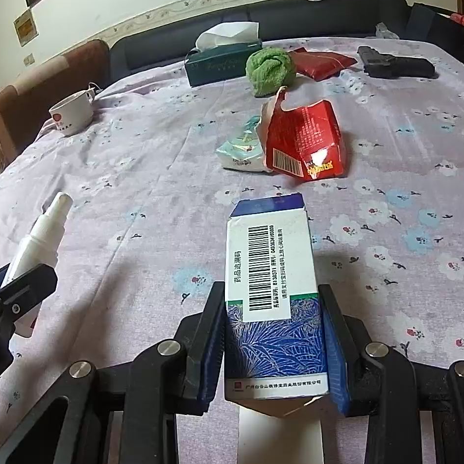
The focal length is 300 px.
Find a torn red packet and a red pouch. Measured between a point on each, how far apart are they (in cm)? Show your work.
Torn red packet: at (305, 142), depth: about 24.9 cm
Red pouch: at (322, 63), depth: about 43.4 cm
Gap across the image: about 18.7 cm
Depth gap = 43.4 - 24.9 = 18.5 cm
Total distance = sqrt(gap across the image^2 + depth gap^2) = sqrt(18.7^2 + 18.5^2) = 26.3 cm
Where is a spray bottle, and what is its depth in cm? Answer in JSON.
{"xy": [40, 232], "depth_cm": 14.7}
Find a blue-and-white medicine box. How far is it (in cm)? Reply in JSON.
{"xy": [273, 286], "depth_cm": 10.7}
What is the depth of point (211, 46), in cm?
49.8
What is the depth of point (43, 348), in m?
0.148
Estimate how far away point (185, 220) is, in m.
0.226
